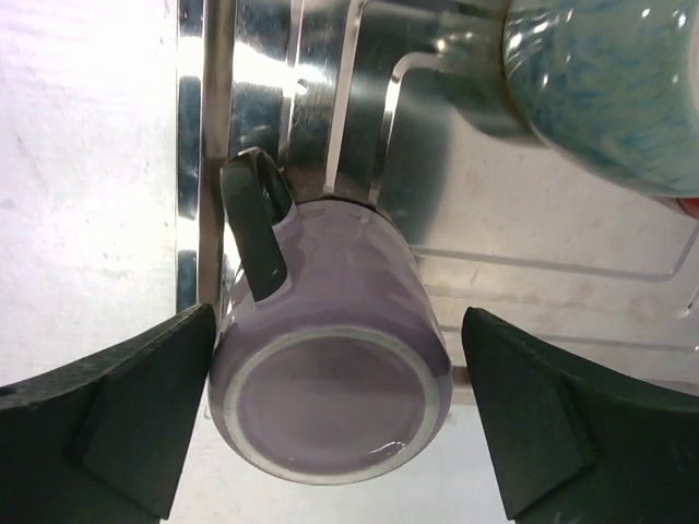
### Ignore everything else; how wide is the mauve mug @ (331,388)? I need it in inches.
Looks like 2.6 inches.

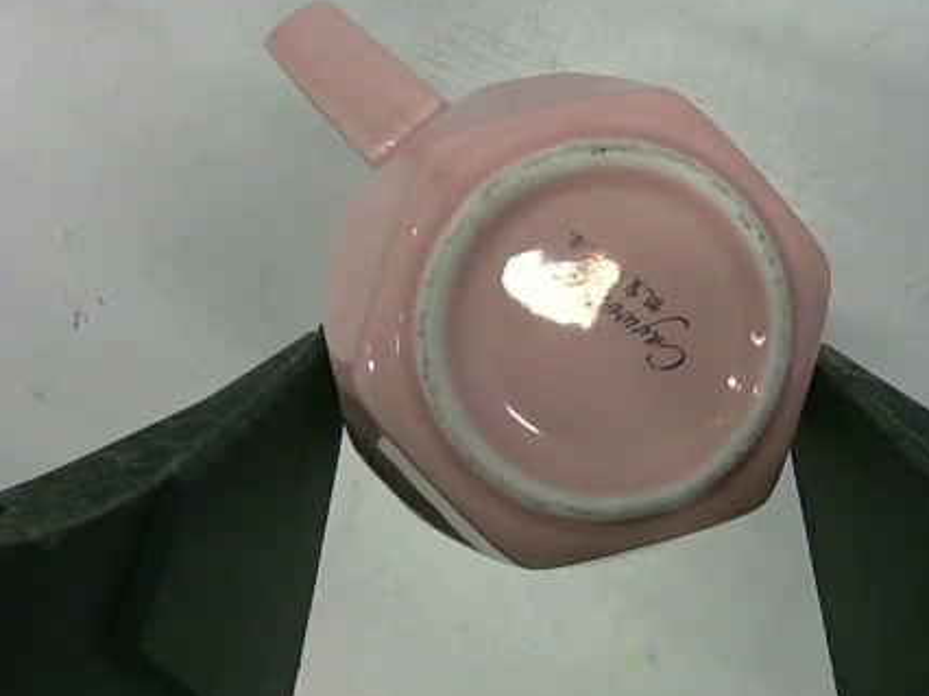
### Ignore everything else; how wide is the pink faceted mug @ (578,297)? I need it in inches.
Looks like 2.7 inches.

